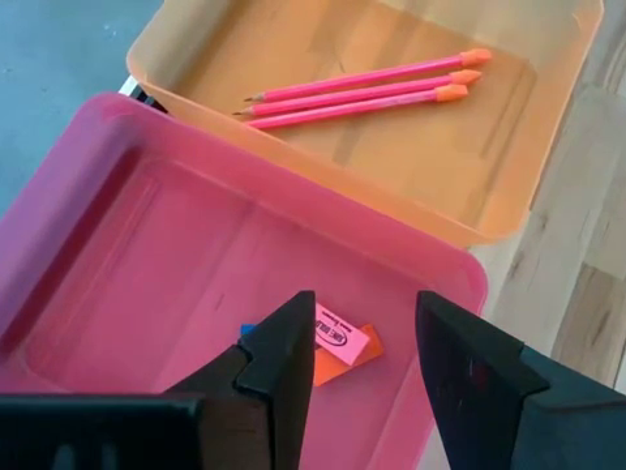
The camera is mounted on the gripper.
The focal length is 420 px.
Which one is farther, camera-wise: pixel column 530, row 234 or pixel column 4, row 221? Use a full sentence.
Comparing pixel column 530, row 234 with pixel column 4, row 221, the object at greater depth is pixel column 530, row 234.

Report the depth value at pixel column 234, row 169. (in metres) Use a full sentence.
Looking through the camera, pixel column 234, row 169 is about 0.285 metres away.

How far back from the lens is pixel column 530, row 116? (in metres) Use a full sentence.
Pixel column 530, row 116 sits 0.306 metres from the camera.

